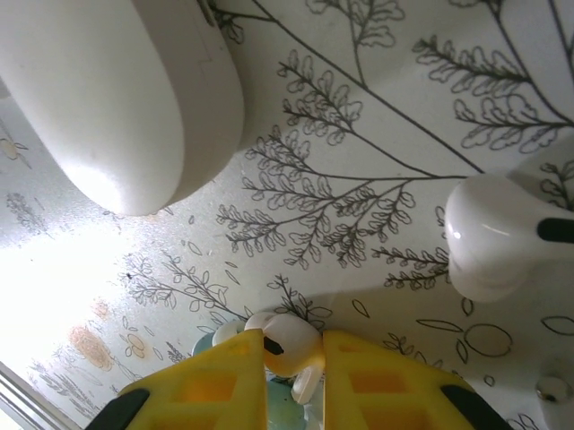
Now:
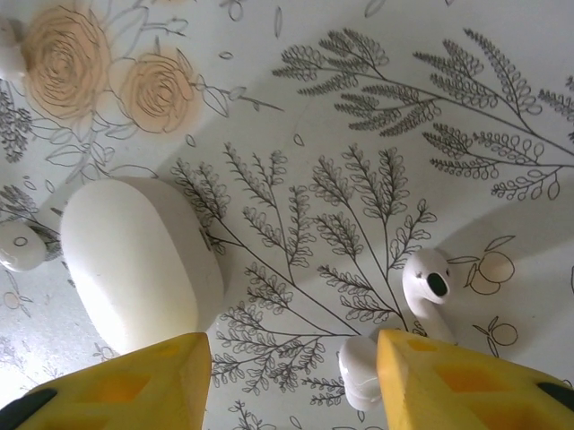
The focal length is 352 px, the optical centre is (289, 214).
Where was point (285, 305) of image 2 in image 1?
[348, 128]
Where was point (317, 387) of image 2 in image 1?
[398, 262]
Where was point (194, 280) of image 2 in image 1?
[171, 60]
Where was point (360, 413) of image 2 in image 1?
[466, 303]
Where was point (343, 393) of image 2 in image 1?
[440, 273]
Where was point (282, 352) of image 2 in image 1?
[341, 208]
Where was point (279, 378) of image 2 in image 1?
[337, 247]
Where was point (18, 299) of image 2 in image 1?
[14, 147]
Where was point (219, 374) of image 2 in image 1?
[251, 240]
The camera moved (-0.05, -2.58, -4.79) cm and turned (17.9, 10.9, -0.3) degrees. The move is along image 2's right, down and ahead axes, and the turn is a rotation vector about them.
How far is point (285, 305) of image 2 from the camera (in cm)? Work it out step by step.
Same point in image 1: (348, 128)
Lens distortion: small
Without the rotation = (348, 128) rotated by (-17.9, -10.9, 0.3) degrees = (279, 240)
Disparity in y = 240 - 305 = -65 px
Pixels from centre = 240 - 214 = 26 px
Depth = (focal length × move down - pixels from centre × move ahead) / disparity = (352 × (-2.58) - 26 × (-4.79)) / (-65) = (-908.16 - (-124.54)) / (-65) = -783.62 / (-65) = 12.1 cm
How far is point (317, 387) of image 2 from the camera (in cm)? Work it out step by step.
Same point in image 1: (398, 262)
Lens distortion: small
Without the rotation = (398, 262) rotated by (-17.9, -10.9, 0.3) degrees = (334, 379)
Disparity in x = 334 - 317 = 17 px
Pixels from centre = 334 - 289 = 45 px
Depth = (focal length × move right - pixels from centre × move ahead) / disparity = (352 × (-0.05) - 45 × (-4.79)) / 17 = (-17.6 - (-215.55)) / 17 = 197.95 / 17 = 11.6 cm
